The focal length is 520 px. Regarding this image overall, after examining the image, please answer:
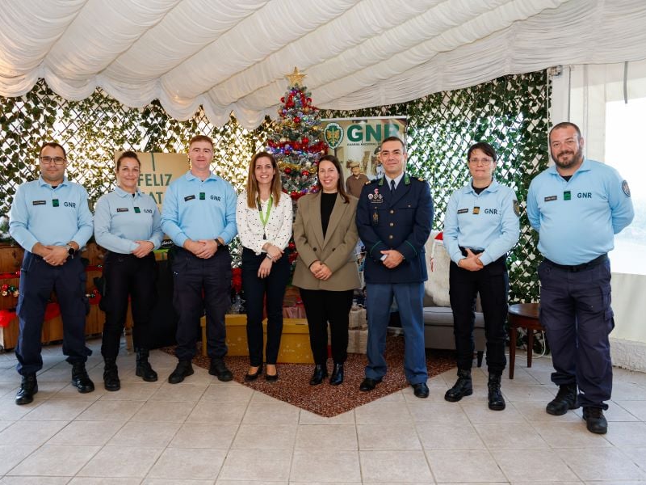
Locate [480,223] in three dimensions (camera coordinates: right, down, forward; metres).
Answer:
(0.97, -0.12, 3.25)

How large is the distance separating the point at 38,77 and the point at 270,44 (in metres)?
2.20

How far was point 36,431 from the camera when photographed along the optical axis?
292cm

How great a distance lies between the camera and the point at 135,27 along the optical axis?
12.5ft

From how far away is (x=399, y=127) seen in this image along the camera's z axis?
565 centimetres

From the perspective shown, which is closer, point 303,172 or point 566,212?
point 566,212

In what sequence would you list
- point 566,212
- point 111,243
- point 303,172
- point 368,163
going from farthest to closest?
point 368,163, point 303,172, point 111,243, point 566,212

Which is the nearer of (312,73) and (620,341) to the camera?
(620,341)

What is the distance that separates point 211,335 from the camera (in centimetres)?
377

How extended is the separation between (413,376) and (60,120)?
4.20 m

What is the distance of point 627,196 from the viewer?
9.60 ft

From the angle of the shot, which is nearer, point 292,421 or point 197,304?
point 292,421

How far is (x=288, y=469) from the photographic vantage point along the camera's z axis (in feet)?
8.13

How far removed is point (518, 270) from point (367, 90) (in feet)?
8.17

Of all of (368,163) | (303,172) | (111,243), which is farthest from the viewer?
(368,163)

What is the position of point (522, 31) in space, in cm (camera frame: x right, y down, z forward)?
(162, -170, 427)

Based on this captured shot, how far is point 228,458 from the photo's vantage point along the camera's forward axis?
2589 mm

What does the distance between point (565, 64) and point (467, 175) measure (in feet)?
4.28

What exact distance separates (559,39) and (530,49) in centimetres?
22

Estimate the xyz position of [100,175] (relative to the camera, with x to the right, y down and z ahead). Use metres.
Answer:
(-2.34, -0.70, 5.45)

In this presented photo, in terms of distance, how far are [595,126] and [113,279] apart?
3.78m

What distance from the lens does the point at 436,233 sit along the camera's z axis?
5068 mm

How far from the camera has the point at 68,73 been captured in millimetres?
4775
